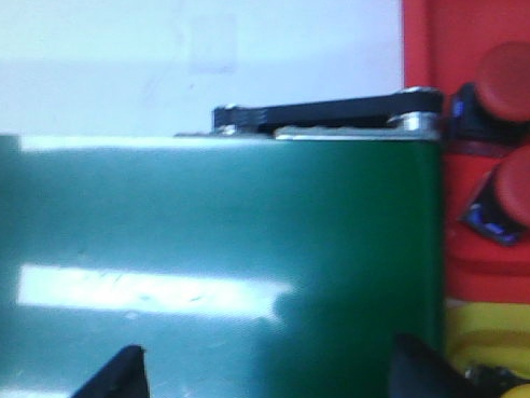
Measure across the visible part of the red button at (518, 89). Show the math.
True span ≈ 3.6 cm
Endpoints: (518, 42), (518, 121)
Span in pixels = 121 - 42 = 79 px
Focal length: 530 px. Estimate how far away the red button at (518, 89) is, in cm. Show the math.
Depth = focal length × true span / span in pixels = 530 × 3.6 / 79 = 24.2 cm
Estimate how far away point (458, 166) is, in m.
0.315
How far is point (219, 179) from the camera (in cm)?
25.5
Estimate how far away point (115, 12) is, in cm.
35.4
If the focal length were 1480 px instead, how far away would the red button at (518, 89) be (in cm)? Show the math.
Depth = focal length × true span / span in pixels = 1480 × 3.6 / 79 = 67.4 cm
